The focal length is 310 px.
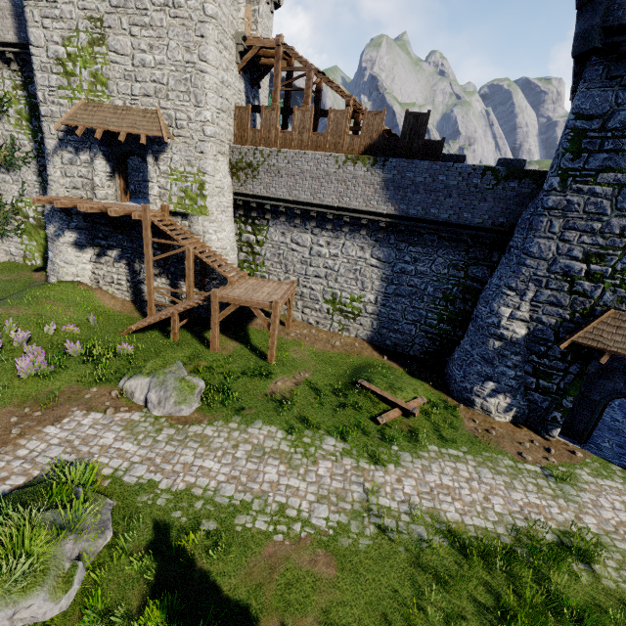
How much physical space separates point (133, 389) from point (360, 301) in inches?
480

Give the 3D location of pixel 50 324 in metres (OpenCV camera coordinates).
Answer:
(-12.49, 0.54, 14.89)

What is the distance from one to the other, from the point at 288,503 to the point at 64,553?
5.11 metres

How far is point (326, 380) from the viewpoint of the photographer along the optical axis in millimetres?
15297

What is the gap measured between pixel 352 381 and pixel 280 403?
388 cm

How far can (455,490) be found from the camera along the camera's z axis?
10.1 m

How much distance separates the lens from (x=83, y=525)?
7.06 metres

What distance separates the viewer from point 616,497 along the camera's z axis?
10719mm

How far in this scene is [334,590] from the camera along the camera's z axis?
23.4 ft

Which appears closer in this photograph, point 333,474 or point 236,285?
point 333,474

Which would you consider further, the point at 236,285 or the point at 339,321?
the point at 339,321

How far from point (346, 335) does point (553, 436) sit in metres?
10.8

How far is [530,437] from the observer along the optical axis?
13.1 m

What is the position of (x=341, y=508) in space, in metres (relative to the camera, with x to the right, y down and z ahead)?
(0.84, 5.65, 9.06)

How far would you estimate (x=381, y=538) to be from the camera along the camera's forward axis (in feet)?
27.5

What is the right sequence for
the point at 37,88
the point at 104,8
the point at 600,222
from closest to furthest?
the point at 600,222
the point at 104,8
the point at 37,88

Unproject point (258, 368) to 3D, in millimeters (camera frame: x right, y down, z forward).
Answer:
(-2562, 2608, 14773)

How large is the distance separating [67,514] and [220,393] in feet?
20.2

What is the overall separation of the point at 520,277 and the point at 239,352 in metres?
13.3

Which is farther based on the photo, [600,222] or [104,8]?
[104,8]

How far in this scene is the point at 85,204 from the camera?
16016 mm

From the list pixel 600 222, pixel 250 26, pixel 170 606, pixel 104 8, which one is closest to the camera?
pixel 170 606

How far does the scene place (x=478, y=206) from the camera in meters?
14.4
